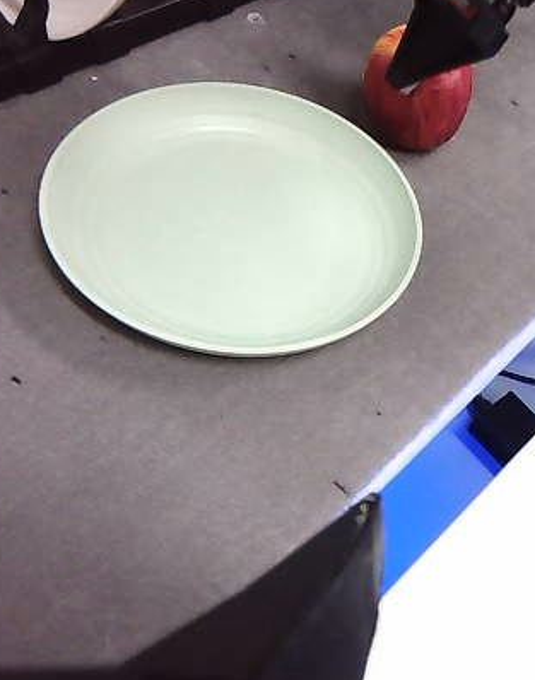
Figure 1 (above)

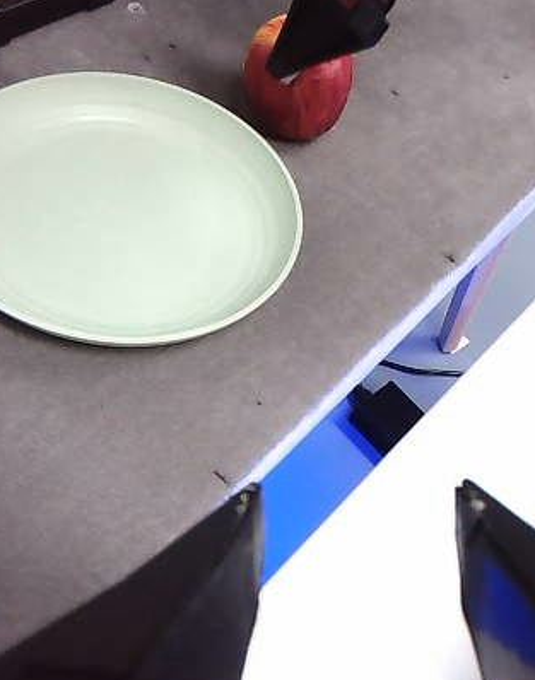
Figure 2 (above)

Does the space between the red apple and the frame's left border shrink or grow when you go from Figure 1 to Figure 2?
Shrink.
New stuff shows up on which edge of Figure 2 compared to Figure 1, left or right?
Right.
